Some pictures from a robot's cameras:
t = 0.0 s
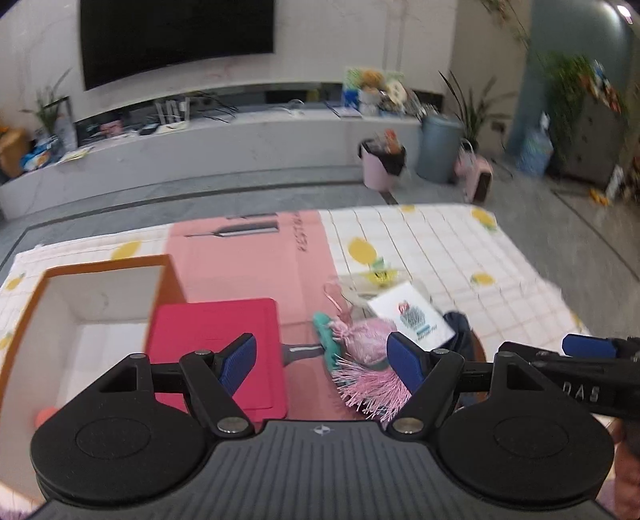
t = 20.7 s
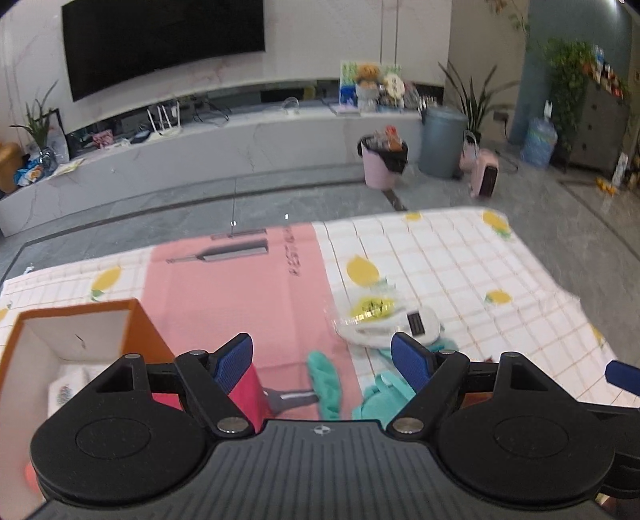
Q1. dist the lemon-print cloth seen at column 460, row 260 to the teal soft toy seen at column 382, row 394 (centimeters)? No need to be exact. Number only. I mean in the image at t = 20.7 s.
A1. 28

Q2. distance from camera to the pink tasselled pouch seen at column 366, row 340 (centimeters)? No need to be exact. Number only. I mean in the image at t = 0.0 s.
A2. 31

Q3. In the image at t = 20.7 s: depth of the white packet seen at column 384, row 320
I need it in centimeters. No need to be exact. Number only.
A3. 33

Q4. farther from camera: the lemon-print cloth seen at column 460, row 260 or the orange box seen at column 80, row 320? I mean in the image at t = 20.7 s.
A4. lemon-print cloth

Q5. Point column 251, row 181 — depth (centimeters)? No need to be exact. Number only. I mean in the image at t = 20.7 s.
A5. 149

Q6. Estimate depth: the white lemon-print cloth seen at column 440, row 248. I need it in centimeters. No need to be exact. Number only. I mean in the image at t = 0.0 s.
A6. 49

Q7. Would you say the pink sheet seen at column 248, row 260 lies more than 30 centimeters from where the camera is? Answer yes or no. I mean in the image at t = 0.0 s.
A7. Yes.

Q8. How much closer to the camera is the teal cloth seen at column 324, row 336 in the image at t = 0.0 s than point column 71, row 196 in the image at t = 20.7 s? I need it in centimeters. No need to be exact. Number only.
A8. 96

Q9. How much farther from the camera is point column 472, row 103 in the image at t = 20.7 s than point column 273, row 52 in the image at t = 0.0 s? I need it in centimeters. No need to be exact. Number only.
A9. 23

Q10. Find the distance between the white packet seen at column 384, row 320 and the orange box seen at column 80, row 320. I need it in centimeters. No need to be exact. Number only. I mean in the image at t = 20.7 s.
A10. 35

